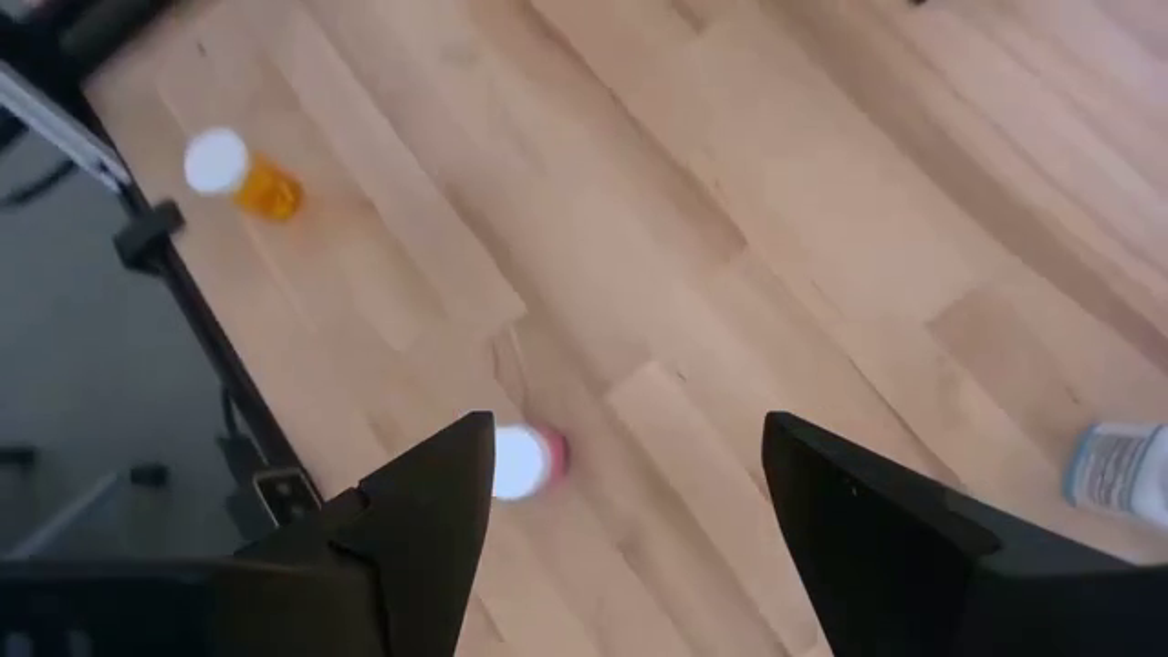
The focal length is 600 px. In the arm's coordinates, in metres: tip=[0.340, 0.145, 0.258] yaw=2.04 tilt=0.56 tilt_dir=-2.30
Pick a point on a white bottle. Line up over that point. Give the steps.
White bottle: at (1117, 473)
Where the gripper would land: (693, 430)
Error right in the image ≈ 0.207 m
Error up in the image ≈ -0.019 m
Image right, in the arm's axes = (cos(yaw), sin(yaw)) = (cos(2.04), sin(2.04)) = (-0.452, 0.892)
Image up, in the arm's axes = (-sin(yaw), cos(yaw)) = (-0.892, -0.452)
Move = error right × image right + error up × image up = 0.207 × (-0.452, 0.892) + (-0.019) × (-0.892, -0.452) = (-0.077, 0.193) m
Target = tip + move = (0.340, 0.145) + (-0.077, 0.193) = (0.263, 0.338) m
Length of the move = √((-0.077)² + 0.193²) = 0.208 m
Lined up to begin with (within 0.02 m)? 0.208 ≥ 0.02, so no
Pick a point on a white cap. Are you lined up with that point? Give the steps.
White cap: at (216, 163)
Where the gripper would land: (693, 430)
Error right in the image ≈ -0.303 m
Error up in the image ≈ 0.172 m
Image right, in the arm's axes = (cos(yaw), sin(yaw)) = (cos(2.04), sin(2.04)) = (-0.452, 0.892)
Image up, in the arm's axes = (-sin(yaw), cos(yaw)) = (-0.892, -0.452)
Move = error right × image right + error up × image up = -0.303 × (-0.452, 0.892) + 0.172 × (-0.892, -0.452) = (-0.016, -0.348) m
Target = tip + move = (0.340, 0.145) + (-0.016, -0.348) = (0.324, -0.203) m
Length of the move = √((-0.016)² + (-0.348)²) = 0.348 m
Lined up (within 0.02 m)? 0.348 ≥ 0.02, so no
